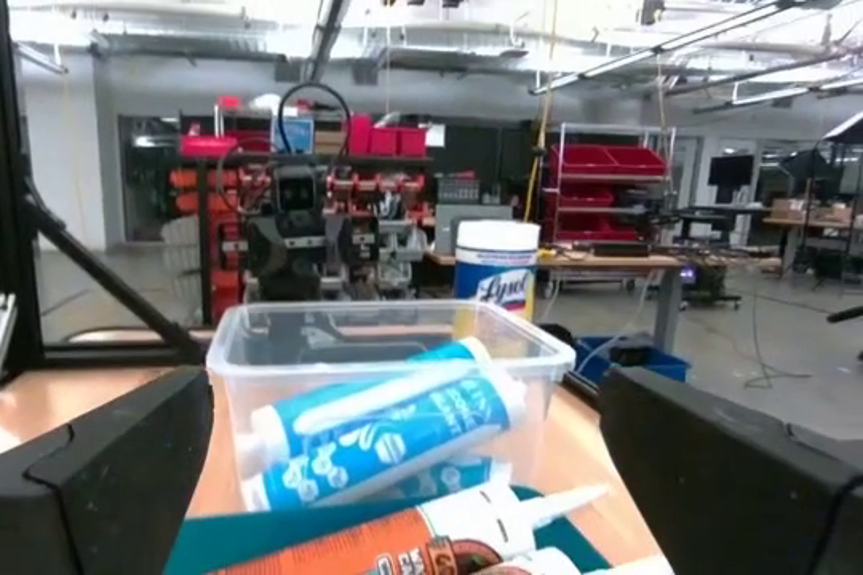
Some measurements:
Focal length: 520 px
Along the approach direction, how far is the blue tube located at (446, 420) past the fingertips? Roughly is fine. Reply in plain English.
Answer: 8 inches or so.
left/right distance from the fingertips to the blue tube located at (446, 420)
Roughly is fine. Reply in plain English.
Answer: Looks like 2 inches right.
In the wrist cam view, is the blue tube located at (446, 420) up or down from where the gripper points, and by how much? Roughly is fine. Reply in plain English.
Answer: A correction of 6 inches down.
